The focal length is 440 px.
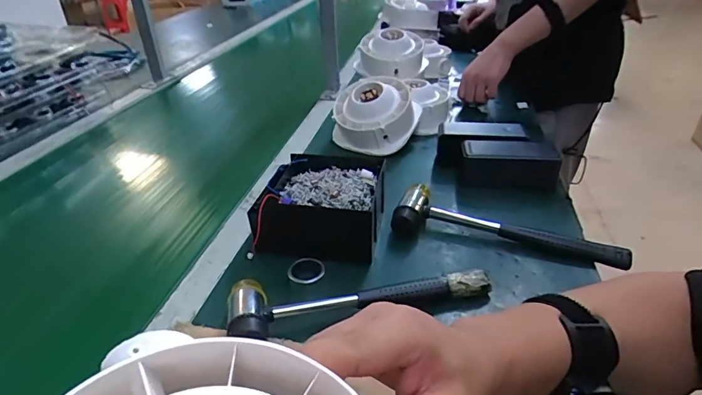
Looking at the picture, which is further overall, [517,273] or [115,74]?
[115,74]

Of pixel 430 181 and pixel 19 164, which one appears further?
pixel 19 164

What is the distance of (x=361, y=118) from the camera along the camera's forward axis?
698mm

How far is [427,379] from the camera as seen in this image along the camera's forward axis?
0.23m

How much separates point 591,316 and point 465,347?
0.11 m

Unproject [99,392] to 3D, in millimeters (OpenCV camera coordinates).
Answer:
(-83, 65, 145)

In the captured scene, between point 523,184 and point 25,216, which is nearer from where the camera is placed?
point 523,184

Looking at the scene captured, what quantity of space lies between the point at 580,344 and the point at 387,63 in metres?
0.69

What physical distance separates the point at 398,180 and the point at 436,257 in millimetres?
171

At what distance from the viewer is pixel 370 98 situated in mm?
711

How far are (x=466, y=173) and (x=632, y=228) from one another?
135.4 centimetres

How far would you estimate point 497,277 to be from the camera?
0.46 meters

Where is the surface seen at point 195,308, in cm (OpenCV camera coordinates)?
(-15.4, 11.0, 43.3)

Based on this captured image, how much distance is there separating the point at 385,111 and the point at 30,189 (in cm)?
70.8

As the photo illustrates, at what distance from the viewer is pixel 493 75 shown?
2.668 ft

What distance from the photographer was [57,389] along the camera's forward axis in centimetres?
84.4

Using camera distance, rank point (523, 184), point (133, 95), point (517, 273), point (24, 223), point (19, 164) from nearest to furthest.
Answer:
point (517, 273) < point (523, 184) < point (19, 164) < point (24, 223) < point (133, 95)

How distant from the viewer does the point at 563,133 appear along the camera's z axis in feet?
3.32

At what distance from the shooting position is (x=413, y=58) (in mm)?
877

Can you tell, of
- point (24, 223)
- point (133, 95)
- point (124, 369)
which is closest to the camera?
point (124, 369)

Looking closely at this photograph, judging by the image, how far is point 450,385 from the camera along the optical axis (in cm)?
22.8

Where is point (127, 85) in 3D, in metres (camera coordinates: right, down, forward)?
(-0.578, -0.290, 1.130)

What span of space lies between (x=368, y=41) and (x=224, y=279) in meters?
0.64
